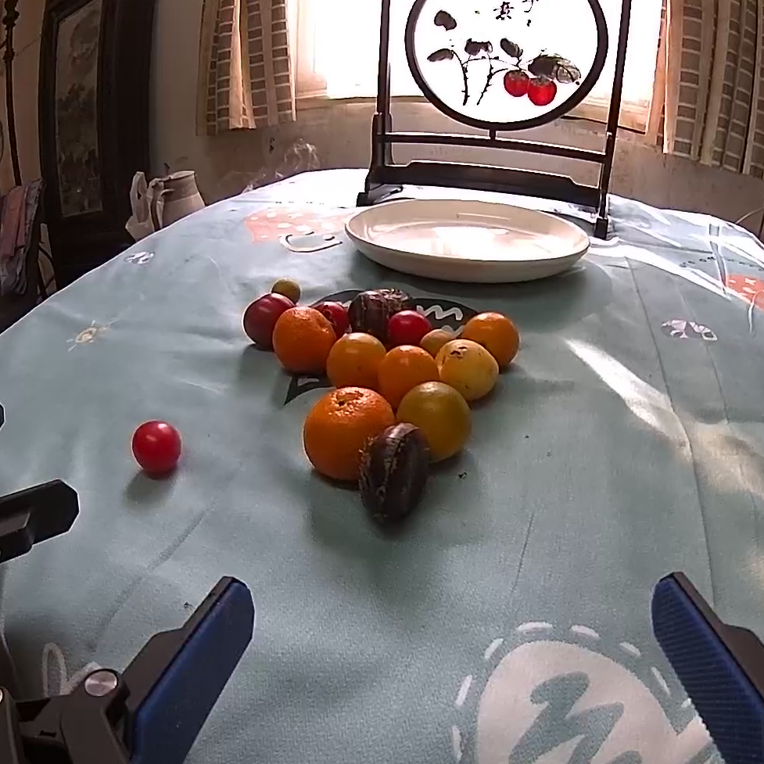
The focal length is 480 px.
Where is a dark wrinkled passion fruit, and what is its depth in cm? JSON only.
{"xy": [393, 459], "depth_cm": 19.2}
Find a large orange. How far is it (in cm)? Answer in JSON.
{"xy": [346, 417], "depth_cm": 21.5}
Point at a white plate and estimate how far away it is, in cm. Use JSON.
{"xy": [454, 240], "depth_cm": 50.5}
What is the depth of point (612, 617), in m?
0.171
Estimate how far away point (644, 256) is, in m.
0.511
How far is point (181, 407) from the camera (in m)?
0.271
